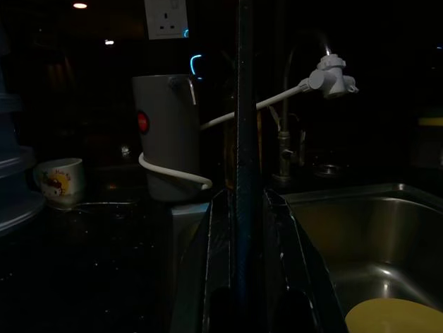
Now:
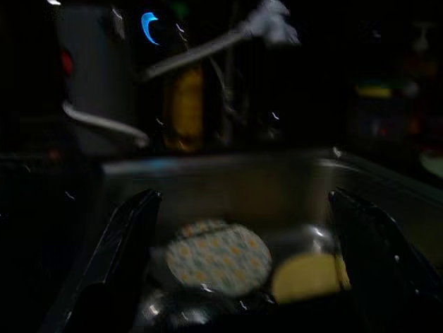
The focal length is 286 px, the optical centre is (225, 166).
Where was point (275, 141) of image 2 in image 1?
[334, 177]
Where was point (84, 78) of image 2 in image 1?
[157, 135]
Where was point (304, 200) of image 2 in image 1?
[368, 238]
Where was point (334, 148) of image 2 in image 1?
[399, 184]
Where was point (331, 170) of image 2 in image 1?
[395, 206]
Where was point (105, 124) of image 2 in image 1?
[175, 175]
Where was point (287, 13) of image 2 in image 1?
[344, 64]
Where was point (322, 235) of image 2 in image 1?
[390, 274]
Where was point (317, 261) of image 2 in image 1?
[387, 305]
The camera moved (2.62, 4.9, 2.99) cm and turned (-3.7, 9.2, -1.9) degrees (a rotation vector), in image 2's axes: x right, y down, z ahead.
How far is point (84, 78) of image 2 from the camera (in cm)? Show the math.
Same point in image 1: (157, 135)
Lens distortion: small
With the camera's turn undone = (157, 135) rotated by (3.7, -9.2, 1.9) degrees = (107, 111)
Disparity in y = 111 - 78 = 33 px
Pixels from centre = 111 - 166 = -55 px
Depth = (focal length * move down - pixels from centre * move ahead) / disparity = (286 * 4.9 - (-55) * 2.99) / 33 = (1401.4 - (-164.45)) / 33 = 1565.85 / 33 = 47.4 cm
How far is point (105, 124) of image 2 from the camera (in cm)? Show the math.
Same point in image 1: (175, 175)
Lens distortion: small
With the camera's turn undone = (175, 175) rotated by (3.7, -9.2, 1.9) degrees = (126, 154)
Disparity in y = 154 - 124 = 30 px
Pixels from centre = 154 - 166 = -12 px
Depth = (focal length * move down - pixels from centre * move ahead) / disparity = (286 * 4.9 - (-12) * 2.99) / 30 = (1401.4 - (-35.88)) / 30 = 1437.28 / 30 = 47.9 cm
